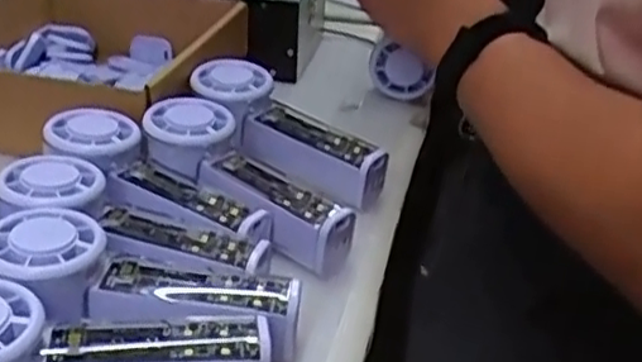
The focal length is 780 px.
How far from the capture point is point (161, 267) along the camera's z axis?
38.9 centimetres

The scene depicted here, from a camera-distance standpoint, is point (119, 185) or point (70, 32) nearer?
point (119, 185)

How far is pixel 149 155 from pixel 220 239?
96mm

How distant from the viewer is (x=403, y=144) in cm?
62.6

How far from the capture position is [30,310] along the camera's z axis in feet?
1.09

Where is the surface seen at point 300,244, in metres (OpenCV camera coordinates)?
(-0.012, 0.037, 0.450)

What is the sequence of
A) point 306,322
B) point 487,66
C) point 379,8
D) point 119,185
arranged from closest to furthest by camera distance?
point 306,322, point 119,185, point 487,66, point 379,8

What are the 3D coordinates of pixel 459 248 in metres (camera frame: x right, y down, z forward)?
(0.133, 0.065, 0.752)

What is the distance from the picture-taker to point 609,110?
47.2cm

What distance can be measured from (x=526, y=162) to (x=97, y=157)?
31.8cm

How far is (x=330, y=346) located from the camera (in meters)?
0.40

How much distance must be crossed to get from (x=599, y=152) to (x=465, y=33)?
12.0 centimetres

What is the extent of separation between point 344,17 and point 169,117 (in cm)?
41.4

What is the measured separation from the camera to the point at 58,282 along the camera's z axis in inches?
14.40

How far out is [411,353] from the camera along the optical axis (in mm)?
589

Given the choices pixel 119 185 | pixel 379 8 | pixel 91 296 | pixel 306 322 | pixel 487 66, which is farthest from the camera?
pixel 379 8

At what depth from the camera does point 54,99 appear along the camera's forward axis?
1.732ft

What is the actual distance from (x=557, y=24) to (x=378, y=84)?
0.554 feet

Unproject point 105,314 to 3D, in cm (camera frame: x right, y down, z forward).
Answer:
(-10.3, 6.4, 36.9)

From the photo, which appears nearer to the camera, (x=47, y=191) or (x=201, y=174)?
(x=47, y=191)

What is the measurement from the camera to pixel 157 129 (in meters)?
0.48

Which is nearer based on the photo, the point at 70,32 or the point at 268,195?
the point at 268,195

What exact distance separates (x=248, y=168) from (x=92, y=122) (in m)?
0.10
